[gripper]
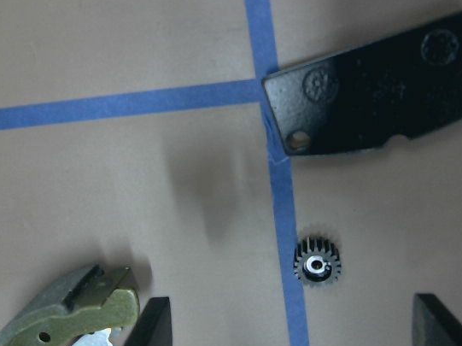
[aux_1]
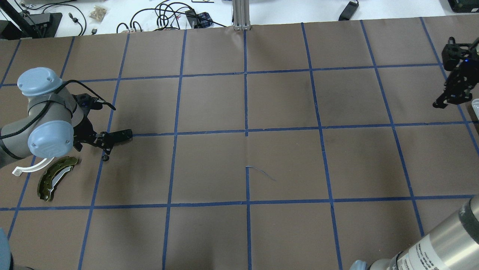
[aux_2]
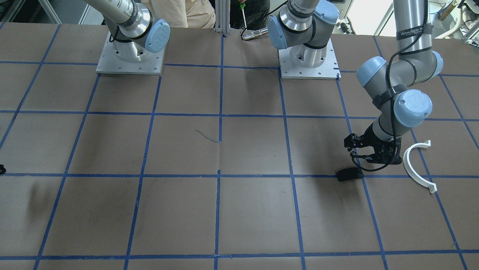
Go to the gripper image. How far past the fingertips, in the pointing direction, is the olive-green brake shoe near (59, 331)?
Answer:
1.6 centimetres
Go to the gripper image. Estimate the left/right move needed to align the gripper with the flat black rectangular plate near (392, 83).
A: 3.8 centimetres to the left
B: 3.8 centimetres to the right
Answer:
B: 3.8 centimetres to the right
